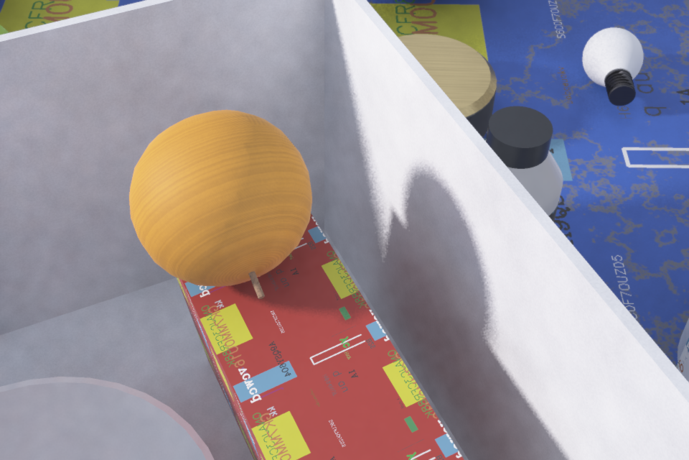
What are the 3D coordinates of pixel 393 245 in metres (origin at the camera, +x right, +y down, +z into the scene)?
(0.023, 0.007, 0.465)

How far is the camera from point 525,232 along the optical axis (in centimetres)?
34.2

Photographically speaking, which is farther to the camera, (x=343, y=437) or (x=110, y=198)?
(x=110, y=198)

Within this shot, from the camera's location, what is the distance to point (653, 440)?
0.307m

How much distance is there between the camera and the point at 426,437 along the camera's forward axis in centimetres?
34.5

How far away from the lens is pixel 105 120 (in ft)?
1.454

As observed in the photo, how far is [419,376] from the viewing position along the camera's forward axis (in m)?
0.487

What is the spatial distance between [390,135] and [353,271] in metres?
0.123

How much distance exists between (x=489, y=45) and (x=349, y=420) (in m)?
0.394

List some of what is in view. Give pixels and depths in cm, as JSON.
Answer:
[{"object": "bulb", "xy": [613, 62], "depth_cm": 62.5}]

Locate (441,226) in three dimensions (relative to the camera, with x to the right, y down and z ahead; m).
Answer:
(0.039, -0.001, 0.407)

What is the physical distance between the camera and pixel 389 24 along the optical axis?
0.699 m

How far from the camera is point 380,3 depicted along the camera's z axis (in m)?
0.716

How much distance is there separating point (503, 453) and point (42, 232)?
0.233m

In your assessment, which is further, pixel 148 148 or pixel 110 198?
pixel 110 198

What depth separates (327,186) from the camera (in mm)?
530

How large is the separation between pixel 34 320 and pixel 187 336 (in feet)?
0.257

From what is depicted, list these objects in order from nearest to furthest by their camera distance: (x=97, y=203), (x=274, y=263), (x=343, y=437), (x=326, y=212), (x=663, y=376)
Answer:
(x=663, y=376) → (x=343, y=437) → (x=274, y=263) → (x=97, y=203) → (x=326, y=212)
